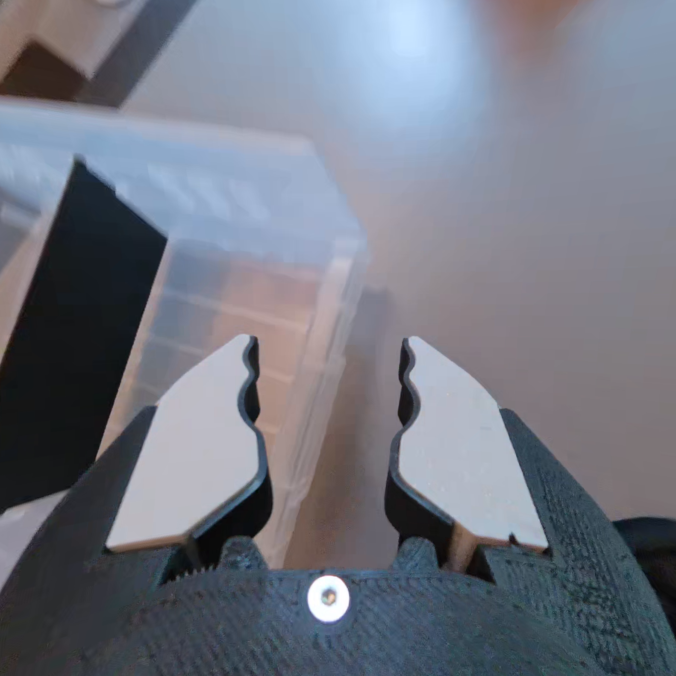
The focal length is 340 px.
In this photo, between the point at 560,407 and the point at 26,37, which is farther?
the point at 26,37

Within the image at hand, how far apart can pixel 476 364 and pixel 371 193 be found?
5.01 inches

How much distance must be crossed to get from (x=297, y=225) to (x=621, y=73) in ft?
0.681

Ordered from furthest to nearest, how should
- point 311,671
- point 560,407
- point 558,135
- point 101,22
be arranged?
point 101,22 → point 558,135 → point 560,407 → point 311,671

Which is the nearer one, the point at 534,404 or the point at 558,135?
the point at 534,404

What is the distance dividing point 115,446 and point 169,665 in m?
0.050

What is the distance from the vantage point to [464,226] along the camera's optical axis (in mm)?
216

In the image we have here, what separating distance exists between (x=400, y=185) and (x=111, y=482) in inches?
8.75

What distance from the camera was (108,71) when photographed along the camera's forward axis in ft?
0.981

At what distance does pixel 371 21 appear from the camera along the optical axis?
0.256 m

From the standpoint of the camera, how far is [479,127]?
0.225 meters

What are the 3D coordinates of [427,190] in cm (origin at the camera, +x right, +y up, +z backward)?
(5.6, 9.0, -22.5)

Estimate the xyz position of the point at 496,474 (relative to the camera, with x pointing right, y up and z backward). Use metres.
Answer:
(0.034, -0.030, -0.072)

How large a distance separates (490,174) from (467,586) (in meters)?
0.228

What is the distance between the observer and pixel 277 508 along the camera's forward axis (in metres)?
0.171

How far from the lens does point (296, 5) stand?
0.271 meters

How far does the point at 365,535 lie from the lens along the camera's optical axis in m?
0.194

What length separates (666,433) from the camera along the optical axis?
175 millimetres

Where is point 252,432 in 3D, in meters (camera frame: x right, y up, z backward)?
(-0.021, -0.023, -0.081)

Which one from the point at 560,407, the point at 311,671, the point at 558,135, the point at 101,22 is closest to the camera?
the point at 311,671

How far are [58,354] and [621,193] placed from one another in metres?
0.325

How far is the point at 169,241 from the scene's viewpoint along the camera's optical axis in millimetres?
258

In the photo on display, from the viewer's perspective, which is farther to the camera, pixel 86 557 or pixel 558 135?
pixel 558 135
